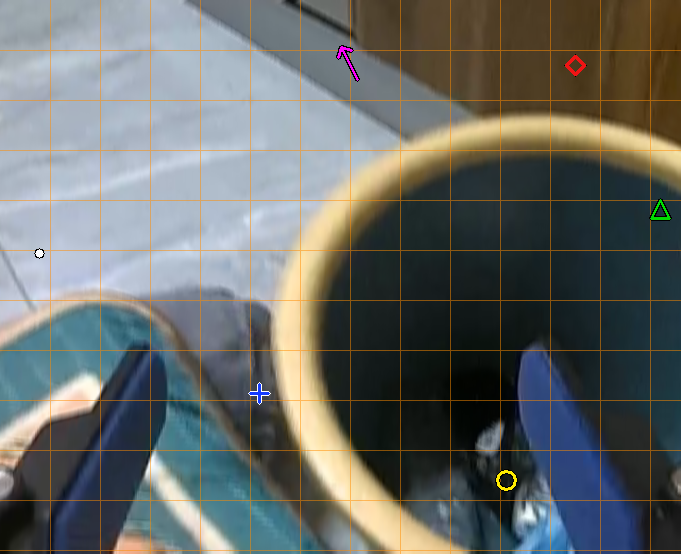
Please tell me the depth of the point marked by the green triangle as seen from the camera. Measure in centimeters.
33.2 cm.
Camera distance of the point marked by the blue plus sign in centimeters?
38.6 cm.
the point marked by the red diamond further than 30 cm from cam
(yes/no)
Yes.
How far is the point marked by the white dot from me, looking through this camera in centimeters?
65.1 cm.
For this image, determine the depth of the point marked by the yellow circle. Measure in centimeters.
40.7 cm.
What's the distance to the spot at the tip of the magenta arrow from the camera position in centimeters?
72.6 cm.
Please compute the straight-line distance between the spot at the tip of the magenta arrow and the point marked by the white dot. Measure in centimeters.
41.5 cm.
